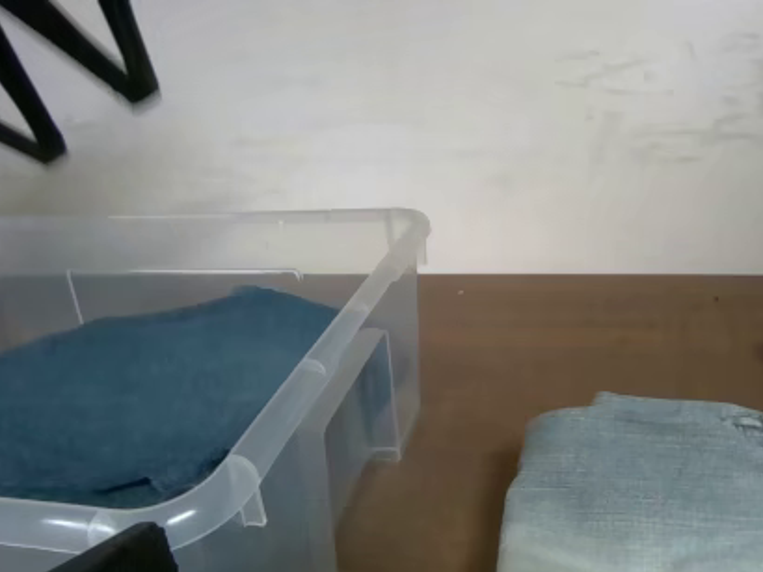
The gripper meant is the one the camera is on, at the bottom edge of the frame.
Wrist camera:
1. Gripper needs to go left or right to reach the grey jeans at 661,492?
right
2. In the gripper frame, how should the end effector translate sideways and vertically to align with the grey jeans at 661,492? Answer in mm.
right 90 millimeters, down 107 millimeters
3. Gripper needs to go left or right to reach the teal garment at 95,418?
left
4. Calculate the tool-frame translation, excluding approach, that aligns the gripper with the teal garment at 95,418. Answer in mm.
left 205 millimeters, down 111 millimeters
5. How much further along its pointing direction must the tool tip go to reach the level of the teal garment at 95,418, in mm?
roughly 212 millimeters
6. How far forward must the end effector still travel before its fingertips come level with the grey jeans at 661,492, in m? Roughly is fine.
roughly 0.15 meters
